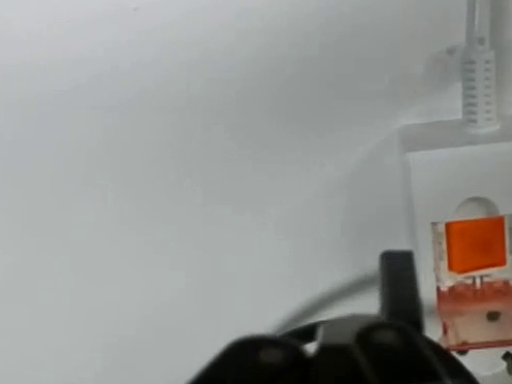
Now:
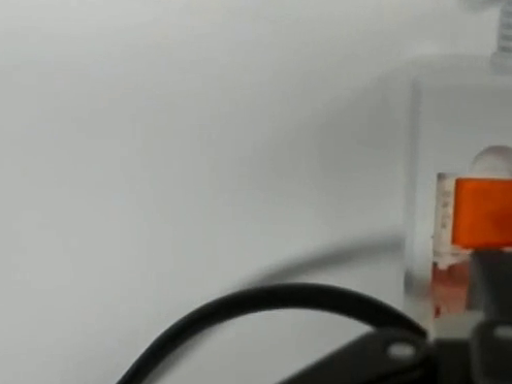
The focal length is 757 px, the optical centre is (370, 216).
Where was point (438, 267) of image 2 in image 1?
[440, 290]
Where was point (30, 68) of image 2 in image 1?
[101, 178]
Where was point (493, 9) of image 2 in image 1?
[457, 84]
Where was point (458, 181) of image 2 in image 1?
[447, 224]
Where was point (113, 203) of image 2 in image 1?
[177, 271]
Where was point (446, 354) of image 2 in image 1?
on the gripper
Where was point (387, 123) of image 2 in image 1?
[385, 181]
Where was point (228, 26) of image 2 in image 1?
[252, 125]
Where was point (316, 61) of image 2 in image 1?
[323, 142]
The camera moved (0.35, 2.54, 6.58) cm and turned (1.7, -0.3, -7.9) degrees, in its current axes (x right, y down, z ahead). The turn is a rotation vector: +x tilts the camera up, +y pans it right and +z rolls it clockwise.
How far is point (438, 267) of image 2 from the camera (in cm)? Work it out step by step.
In image 1: (440, 290)
Lens distortion: small
Corrected for the turn = (440, 290) rotated by (-1.7, 0.3, 7.9) degrees = (432, 322)
Parallax in y = 322 − 267 = 55 px
Pixels from centre = 322 − 216 = 106 px
Depth = (focal length × move down − pixels from centre × move ahead) / parallax = (757 × 2.54 − 106 × 6.58) / 55 = (1922.78 − 697.48) / 55 = 1225.3 / 55 = 22.3 cm
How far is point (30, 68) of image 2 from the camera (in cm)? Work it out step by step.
In image 1: (101, 178)
Lens distortion: small
Corrected for the turn = (101, 178) rotated by (-1.7, 0.3, 7.9) degrees = (112, 164)
Parallax in y = 164 − 68 = 96 px
Pixels from centre = 164 − 216 = -52 px
Depth = (focal length × move down − pixels from centre × move ahead) / parallax = (757 × 2.54 − (-52) × 6.58) / 96 = (1922.78 − (-342.16)) / 96 = 2264.94 / 96 = 23.6 cm
